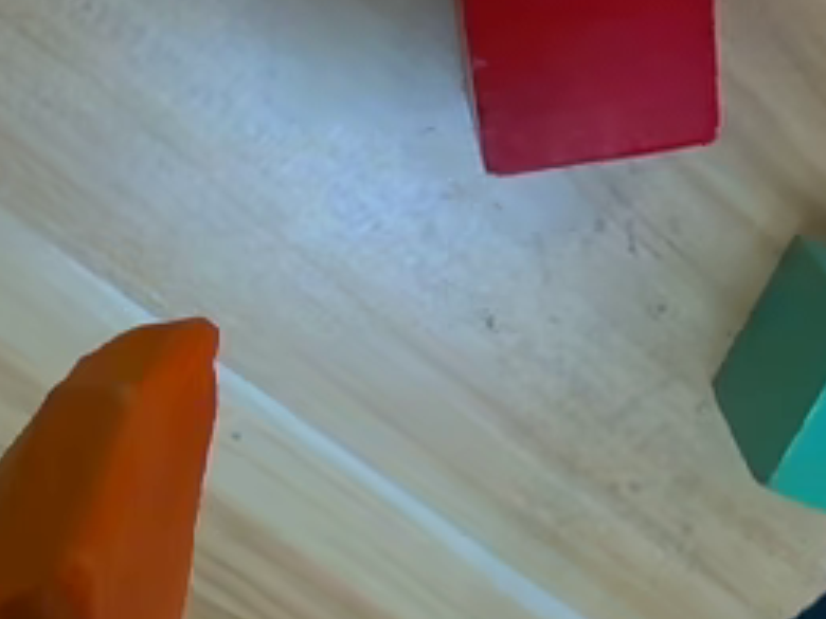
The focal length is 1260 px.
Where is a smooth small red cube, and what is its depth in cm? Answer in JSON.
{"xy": [586, 1], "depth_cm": 19.5}
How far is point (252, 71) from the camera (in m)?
0.237
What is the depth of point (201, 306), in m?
0.256
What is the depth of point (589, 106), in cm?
20.3
